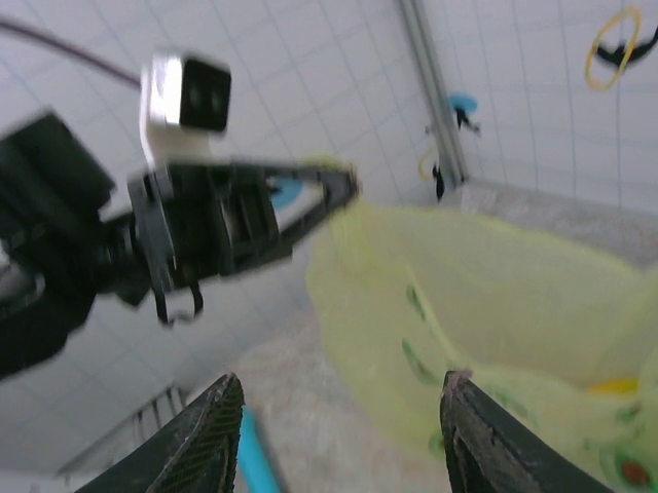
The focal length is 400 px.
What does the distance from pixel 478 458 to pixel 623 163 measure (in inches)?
27.00

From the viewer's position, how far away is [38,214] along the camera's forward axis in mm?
235

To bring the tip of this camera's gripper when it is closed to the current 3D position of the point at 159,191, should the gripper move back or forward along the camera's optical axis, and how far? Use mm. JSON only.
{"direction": "forward", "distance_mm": 108}

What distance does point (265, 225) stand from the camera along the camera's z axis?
23.3 cm

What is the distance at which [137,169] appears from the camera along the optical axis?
23.73 inches

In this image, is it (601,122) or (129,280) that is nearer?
(129,280)

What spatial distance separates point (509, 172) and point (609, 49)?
0.978ft

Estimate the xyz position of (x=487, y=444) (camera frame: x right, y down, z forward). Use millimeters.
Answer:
(28, 35, 71)

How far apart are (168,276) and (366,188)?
2.125 ft

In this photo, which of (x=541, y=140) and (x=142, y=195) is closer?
(x=142, y=195)

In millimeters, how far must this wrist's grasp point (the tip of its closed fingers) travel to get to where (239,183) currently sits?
153

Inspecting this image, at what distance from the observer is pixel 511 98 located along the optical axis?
691 millimetres

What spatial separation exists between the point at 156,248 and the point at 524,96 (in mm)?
667

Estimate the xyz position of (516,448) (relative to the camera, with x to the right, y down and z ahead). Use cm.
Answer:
(2.8, 3.1, 6.1)

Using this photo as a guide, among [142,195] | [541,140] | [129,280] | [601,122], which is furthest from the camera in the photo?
[541,140]

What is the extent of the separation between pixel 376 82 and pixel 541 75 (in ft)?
0.922

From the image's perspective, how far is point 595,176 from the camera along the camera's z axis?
64.9 centimetres

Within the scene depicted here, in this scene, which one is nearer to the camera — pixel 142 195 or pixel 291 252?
pixel 142 195

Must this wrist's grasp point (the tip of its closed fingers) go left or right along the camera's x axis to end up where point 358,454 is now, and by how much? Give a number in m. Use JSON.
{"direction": "right", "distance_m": 0.029}

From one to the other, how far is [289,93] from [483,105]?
1.191 ft

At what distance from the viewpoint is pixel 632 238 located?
22.47 inches

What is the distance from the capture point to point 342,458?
493mm

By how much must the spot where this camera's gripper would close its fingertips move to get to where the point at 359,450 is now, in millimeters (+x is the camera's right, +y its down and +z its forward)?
(30, 216, 398)

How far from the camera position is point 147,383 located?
2.323ft

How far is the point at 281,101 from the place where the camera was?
26.70 inches

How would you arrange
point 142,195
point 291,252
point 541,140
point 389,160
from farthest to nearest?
point 389,160 > point 541,140 > point 291,252 > point 142,195

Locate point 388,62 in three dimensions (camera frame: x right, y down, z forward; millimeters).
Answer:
(104, -350, 756)
